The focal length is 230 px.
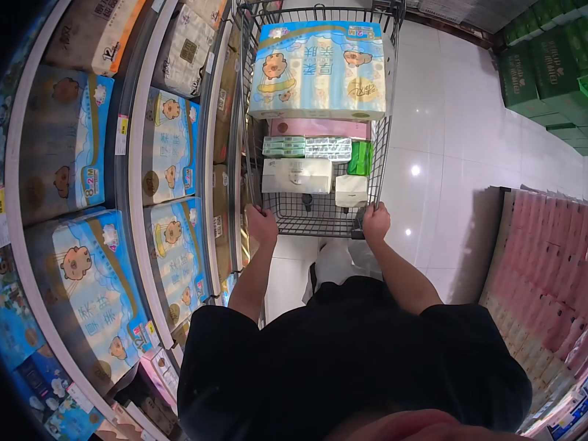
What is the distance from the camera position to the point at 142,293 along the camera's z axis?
501 mm

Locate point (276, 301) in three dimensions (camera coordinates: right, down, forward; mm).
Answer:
(-130, 562, 1508)

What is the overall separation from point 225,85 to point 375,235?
876mm

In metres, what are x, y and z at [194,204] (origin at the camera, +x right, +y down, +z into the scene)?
(-0.369, -0.056, 0.777)

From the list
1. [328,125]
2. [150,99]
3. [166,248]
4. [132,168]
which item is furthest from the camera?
[328,125]

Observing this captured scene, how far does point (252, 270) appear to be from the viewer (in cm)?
50.9

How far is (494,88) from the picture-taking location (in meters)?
0.906

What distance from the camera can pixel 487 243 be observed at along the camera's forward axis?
1.149 m

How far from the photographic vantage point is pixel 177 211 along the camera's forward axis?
681mm

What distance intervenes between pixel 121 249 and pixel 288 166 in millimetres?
534

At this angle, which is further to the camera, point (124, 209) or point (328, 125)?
point (328, 125)

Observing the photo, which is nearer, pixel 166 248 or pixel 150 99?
pixel 150 99

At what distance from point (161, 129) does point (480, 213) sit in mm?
1788

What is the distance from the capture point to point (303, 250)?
1498 mm

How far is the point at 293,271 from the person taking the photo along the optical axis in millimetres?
1530

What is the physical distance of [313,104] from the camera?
0.511 metres

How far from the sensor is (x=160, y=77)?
19.42 inches

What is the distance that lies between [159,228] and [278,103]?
1.593 ft

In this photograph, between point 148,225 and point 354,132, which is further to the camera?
point 354,132

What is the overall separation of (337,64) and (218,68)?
49.0cm

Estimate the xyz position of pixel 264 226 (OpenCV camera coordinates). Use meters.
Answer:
(-0.083, 0.017, 0.636)

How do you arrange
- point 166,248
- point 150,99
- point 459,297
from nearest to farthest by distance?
point 150,99 < point 166,248 < point 459,297

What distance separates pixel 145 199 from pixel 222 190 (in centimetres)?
47.8
